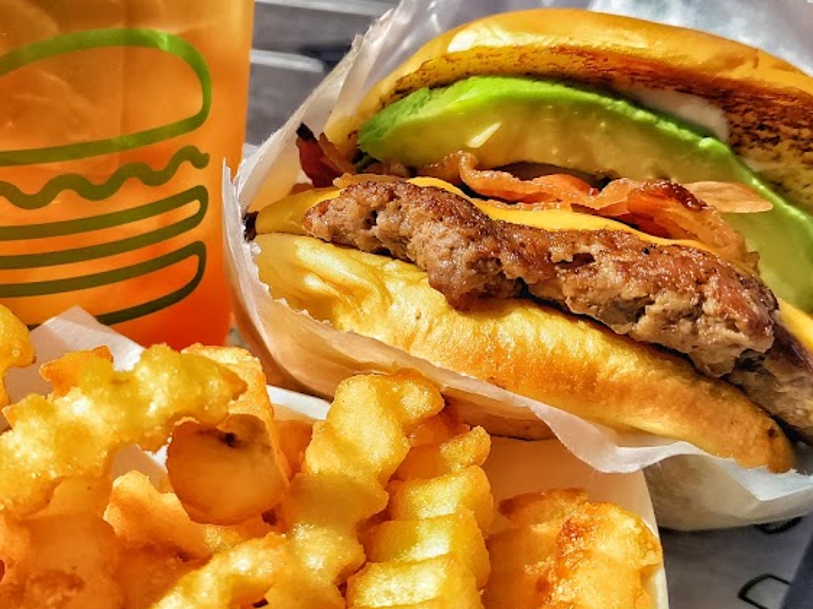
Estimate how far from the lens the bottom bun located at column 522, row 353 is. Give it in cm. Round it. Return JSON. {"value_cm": 26}
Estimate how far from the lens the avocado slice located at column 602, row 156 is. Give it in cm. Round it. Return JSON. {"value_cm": 29}
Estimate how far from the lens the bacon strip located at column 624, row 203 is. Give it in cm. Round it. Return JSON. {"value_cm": 28}
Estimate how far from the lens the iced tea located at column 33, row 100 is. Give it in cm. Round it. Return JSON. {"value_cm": 28}
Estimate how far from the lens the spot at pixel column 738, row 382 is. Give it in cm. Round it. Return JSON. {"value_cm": 26}
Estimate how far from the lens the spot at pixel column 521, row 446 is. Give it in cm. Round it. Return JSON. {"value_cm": 26}
